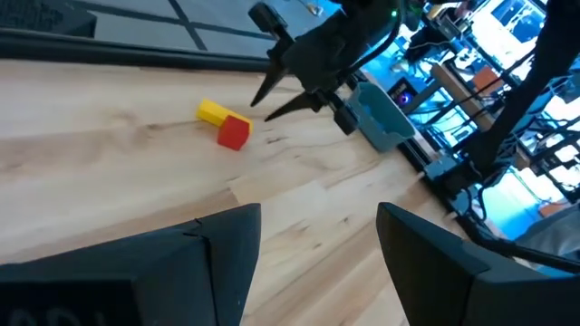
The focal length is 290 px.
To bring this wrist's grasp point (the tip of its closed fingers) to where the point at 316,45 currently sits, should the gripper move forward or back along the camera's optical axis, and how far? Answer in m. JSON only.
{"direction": "forward", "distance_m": 0.186}

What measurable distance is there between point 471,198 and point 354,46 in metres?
0.528

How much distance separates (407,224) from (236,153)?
0.319m

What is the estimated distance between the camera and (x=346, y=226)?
424mm

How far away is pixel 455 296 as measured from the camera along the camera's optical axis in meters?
0.064

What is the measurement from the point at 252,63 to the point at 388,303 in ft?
1.406

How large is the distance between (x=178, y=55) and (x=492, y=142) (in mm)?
574

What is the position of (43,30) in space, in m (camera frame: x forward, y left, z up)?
(0.643, 0.550, 0.301)

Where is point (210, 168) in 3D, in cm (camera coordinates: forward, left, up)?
(34.6, 9.7, -0.3)

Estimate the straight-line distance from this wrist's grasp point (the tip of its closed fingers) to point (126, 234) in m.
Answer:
0.214

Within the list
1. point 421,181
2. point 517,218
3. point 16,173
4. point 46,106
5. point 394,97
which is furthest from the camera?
point 517,218

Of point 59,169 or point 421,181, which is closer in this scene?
point 59,169

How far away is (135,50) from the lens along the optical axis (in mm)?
366

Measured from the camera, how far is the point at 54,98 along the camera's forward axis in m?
0.286

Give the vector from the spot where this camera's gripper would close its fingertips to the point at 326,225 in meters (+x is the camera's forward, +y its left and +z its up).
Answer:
(0.292, -0.036, -0.063)

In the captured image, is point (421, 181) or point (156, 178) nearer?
point (156, 178)

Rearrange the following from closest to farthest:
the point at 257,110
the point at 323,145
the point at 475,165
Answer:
the point at 257,110, the point at 323,145, the point at 475,165

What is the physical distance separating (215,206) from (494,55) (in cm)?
424.3

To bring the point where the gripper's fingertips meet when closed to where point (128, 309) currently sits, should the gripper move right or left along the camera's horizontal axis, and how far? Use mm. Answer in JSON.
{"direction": "left", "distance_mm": 31}

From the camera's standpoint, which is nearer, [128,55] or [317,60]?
[317,60]

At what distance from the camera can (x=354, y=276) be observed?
375 mm

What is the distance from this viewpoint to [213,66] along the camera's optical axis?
45.5 centimetres

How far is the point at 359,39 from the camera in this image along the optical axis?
0.313m

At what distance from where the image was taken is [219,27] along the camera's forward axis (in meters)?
2.263

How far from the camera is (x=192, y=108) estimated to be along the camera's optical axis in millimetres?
386

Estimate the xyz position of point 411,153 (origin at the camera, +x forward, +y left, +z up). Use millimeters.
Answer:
(676, -275, 29)

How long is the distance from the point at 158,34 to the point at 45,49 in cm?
174.0
